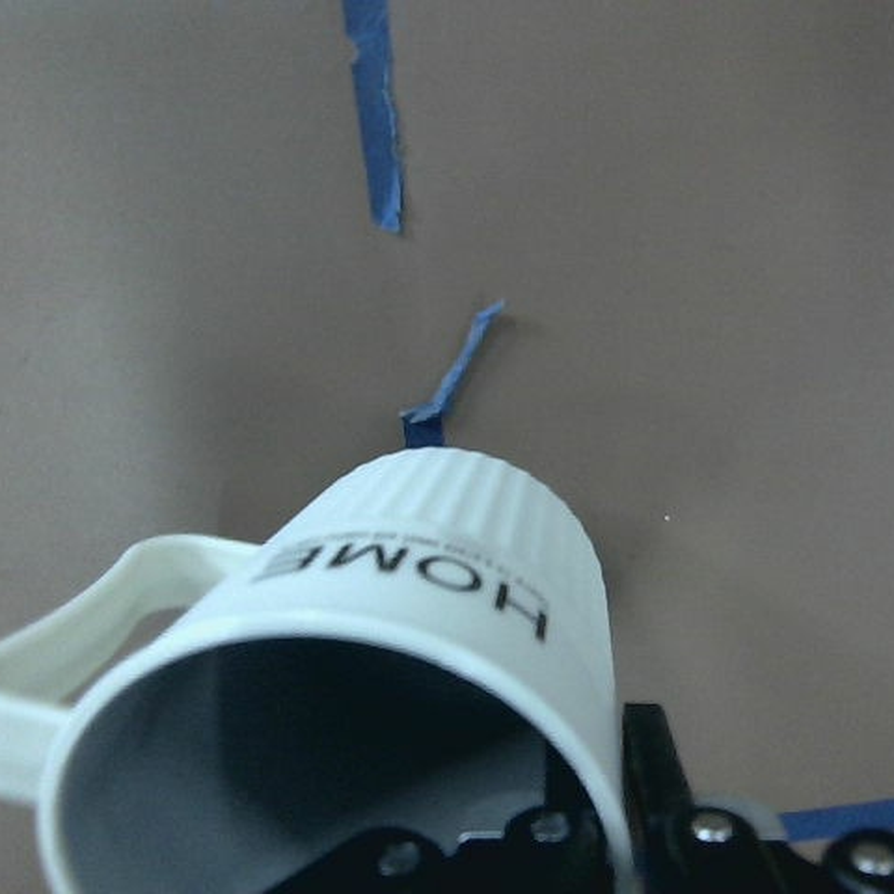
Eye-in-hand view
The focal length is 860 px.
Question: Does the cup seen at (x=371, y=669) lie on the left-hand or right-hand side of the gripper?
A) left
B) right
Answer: A

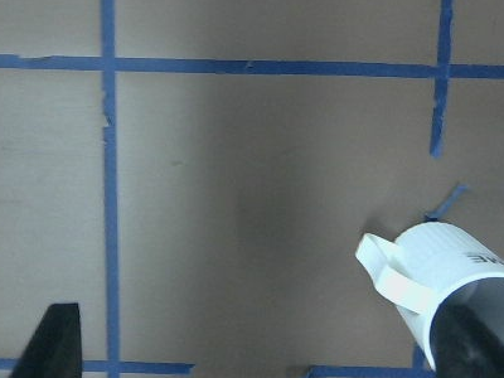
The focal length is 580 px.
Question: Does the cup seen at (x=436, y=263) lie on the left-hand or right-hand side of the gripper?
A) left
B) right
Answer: B

